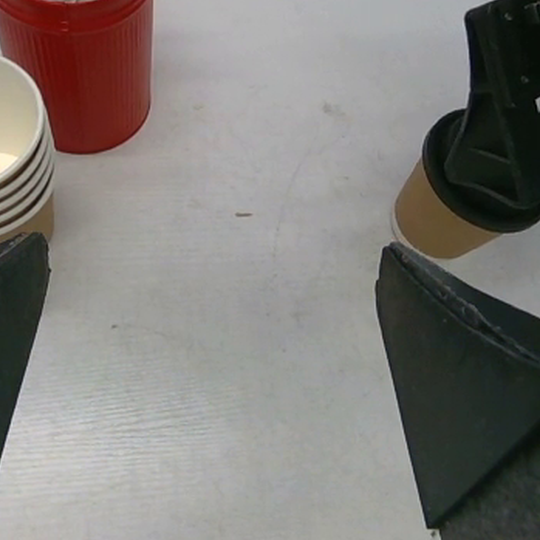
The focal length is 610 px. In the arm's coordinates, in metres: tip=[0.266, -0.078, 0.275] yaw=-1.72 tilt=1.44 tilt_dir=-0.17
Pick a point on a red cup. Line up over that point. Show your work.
Red cup: at (84, 51)
Spot straight below the gripper: (164, 434)
Offset right in the picture ≈ -0.066 m
Offset up in the picture ≈ 0.194 m
Picture right, in the arm's axes = (cos(yaw), sin(yaw)) = (cos(-1.72), sin(-1.72)) = (-0.149, -0.989)
Picture up, in the arm's axes = (-sin(yaw), cos(yaw)) = (0.989, -0.149)
Move = offset right × picture right + offset up × picture up = -0.066 × (-0.149, -0.989) + 0.194 × (0.989, -0.149) = (0.202, 0.036) m
Goal = tip + move = (0.266, -0.078) + (0.202, 0.036) = (0.468, -0.042) m
Length of the move = √(0.202² + 0.036²) = 0.205 m
Lined up already (within 0.02 m)? 0.205 ≥ 0.02, so no
